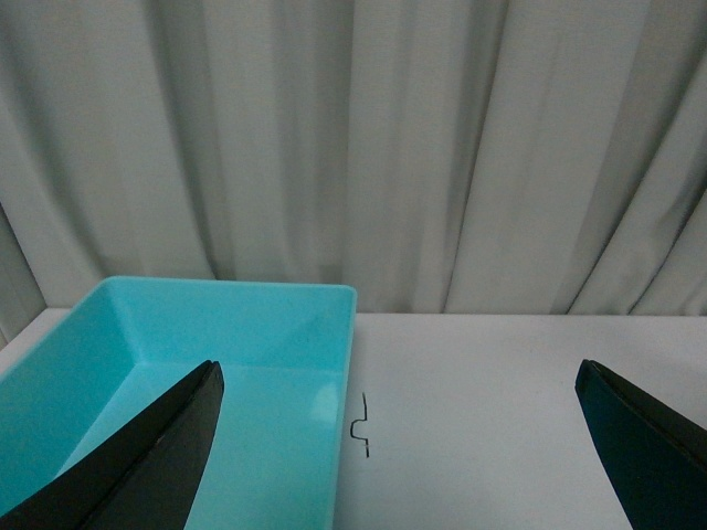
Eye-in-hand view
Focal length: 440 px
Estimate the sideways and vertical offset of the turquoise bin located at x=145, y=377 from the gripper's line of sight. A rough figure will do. left 9 inches, down 10 inches
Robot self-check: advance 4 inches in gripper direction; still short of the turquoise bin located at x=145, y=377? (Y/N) Y
